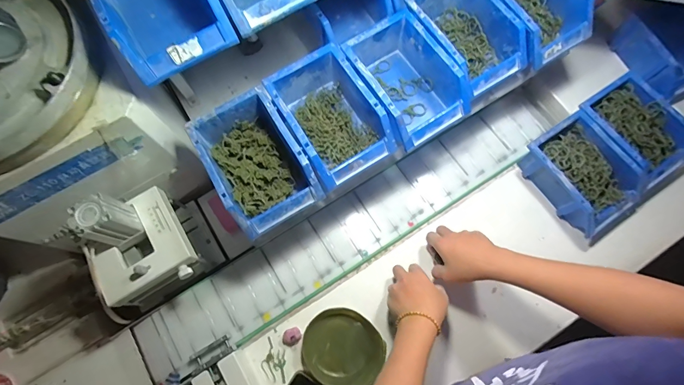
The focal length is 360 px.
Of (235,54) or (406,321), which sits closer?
(406,321)

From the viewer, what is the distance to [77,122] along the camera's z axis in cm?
41.9

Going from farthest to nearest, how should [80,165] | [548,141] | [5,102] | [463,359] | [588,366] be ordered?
[548,141]
[463,359]
[80,165]
[5,102]
[588,366]

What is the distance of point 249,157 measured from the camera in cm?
51.7

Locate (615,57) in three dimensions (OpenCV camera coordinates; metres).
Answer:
(0.555, -0.274, 0.723)

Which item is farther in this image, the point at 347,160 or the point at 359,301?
the point at 359,301

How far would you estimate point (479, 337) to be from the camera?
0.562 meters

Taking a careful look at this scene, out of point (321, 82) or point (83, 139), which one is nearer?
point (83, 139)

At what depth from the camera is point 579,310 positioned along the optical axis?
1.286 ft

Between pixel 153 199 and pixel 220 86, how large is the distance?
0.303 metres

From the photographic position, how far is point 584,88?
796 millimetres

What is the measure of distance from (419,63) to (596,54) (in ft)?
1.490

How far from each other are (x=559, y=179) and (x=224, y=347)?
0.596 meters

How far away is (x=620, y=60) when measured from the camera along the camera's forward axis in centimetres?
71.8

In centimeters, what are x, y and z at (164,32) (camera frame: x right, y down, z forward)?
(-23.6, -21.1, 47.2)

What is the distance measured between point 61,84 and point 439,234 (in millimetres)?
535

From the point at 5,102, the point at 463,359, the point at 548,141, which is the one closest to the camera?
the point at 5,102

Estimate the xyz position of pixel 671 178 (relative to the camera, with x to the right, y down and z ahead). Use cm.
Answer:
(58.1, -2.5, 62.8)

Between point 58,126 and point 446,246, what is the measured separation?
520mm

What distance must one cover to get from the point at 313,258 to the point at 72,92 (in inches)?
15.73

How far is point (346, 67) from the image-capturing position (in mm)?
513

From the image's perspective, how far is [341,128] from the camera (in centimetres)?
54.2

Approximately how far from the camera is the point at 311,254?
2.001ft
